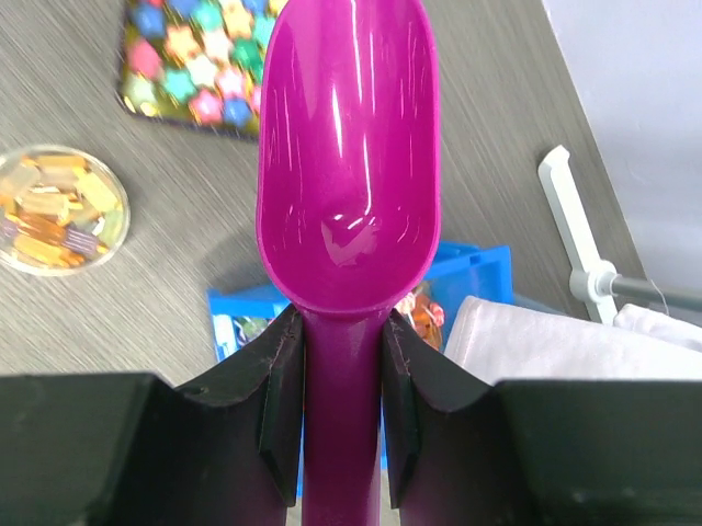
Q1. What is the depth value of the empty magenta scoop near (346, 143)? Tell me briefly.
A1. 14 centimeters, roughly.

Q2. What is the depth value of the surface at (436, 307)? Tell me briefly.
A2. 44 centimeters or so.

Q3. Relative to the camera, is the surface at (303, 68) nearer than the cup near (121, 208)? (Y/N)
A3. Y

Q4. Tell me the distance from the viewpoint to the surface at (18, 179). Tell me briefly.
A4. Depth: 29 centimeters.

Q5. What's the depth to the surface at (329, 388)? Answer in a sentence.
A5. It's 12 centimeters away.

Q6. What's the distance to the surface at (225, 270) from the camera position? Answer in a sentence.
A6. The camera is 37 centimeters from the surface at (225, 270).

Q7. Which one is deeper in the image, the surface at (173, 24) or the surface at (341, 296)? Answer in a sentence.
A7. The surface at (173, 24) lies farther out.

